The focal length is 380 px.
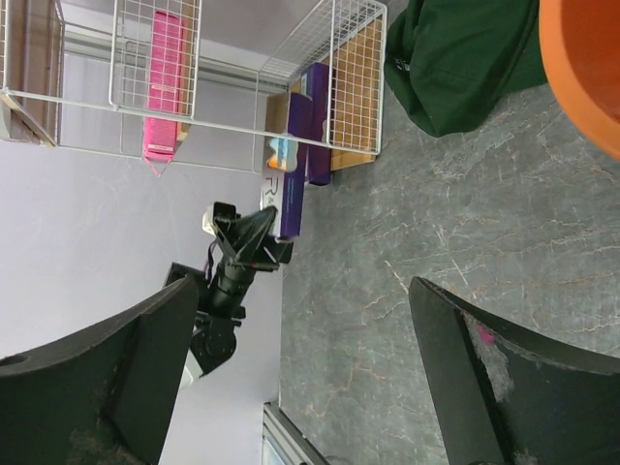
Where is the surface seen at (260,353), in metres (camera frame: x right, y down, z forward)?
(-0.110, 0.272, 0.860)

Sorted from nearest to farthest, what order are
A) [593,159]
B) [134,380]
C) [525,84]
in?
1. [134,380]
2. [593,159]
3. [525,84]

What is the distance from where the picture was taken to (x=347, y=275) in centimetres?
57.2

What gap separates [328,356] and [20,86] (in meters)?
0.53

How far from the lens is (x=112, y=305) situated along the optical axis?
731mm

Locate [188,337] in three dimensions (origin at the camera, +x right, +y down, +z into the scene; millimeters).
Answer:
(-43, 38, 136)

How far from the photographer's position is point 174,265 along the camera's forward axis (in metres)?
0.56

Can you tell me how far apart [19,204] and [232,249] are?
0.45m

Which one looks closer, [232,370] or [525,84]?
[525,84]

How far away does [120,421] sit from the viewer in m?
0.09

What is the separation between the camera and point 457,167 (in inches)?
15.26

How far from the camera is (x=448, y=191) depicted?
0.40m

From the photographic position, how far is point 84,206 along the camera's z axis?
71.2 cm

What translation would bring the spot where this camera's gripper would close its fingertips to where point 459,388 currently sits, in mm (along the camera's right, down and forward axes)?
(44, 22, -46)

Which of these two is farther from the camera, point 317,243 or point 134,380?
point 317,243

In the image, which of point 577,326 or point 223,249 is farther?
point 223,249

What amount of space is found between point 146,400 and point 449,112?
0.33 meters

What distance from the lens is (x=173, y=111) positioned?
391 millimetres

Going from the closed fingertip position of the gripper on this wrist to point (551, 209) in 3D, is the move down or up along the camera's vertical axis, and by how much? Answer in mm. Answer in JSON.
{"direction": "up", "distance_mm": 40}

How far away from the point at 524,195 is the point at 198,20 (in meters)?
0.36

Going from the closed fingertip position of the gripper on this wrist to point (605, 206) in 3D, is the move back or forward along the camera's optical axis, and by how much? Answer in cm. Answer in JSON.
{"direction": "forward", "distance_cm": 11.7}

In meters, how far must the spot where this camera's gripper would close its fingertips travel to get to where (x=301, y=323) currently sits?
0.58

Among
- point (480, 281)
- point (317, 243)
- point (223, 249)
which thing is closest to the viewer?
point (480, 281)

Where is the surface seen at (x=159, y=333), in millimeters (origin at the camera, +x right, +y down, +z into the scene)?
(-43, 29, 109)

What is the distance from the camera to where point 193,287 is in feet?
0.48

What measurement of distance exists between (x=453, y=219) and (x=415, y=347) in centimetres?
15.4

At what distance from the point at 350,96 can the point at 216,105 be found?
14.03 inches
